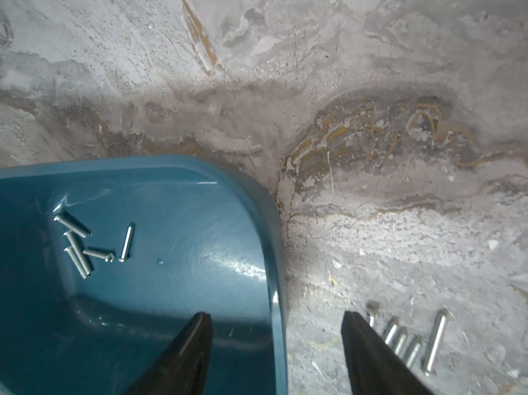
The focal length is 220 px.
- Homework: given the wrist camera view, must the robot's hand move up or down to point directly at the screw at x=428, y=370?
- down
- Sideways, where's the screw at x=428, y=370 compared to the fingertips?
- 10.6 cm right
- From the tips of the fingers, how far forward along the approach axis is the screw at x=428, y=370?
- 3.0 cm
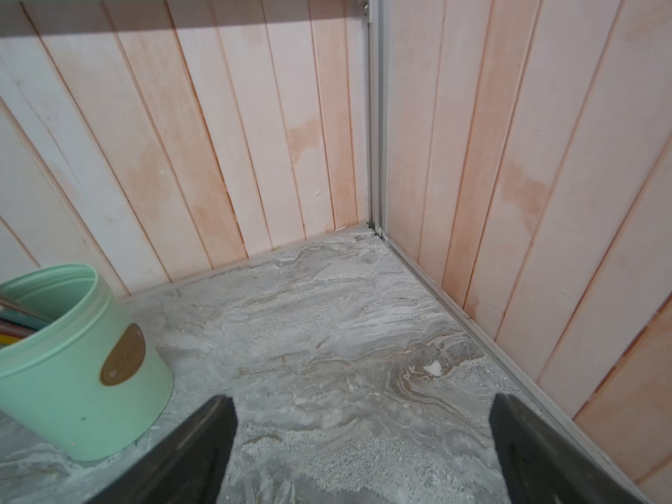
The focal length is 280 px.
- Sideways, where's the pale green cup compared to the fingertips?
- 25.5 cm left
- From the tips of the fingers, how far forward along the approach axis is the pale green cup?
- 9.1 cm
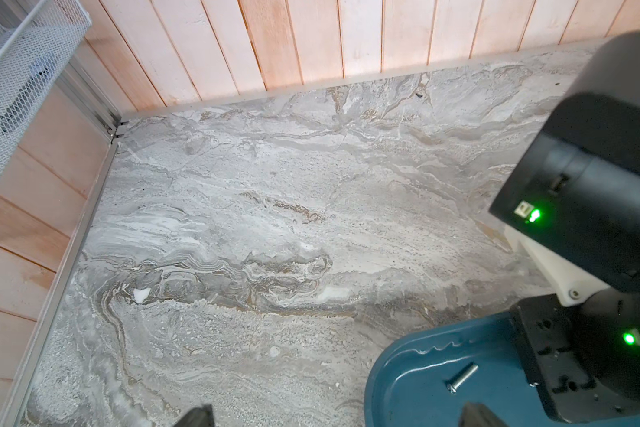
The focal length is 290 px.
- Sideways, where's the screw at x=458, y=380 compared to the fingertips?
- 10.7 cm right
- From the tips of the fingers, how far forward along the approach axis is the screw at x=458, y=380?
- 11.9 cm
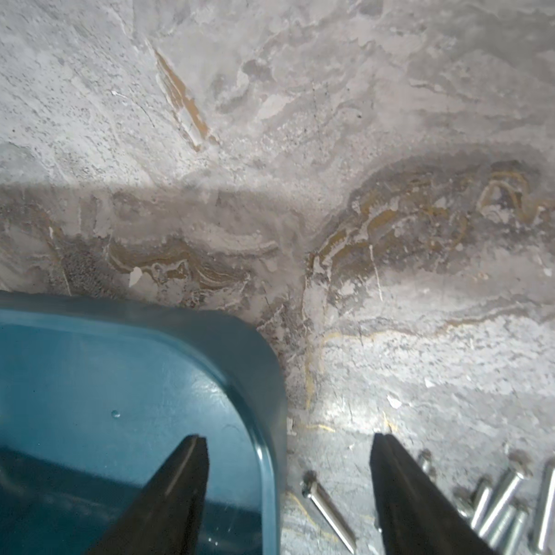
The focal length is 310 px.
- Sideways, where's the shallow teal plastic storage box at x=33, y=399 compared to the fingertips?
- 18.1 cm left
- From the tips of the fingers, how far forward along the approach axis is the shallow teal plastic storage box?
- 9.3 cm
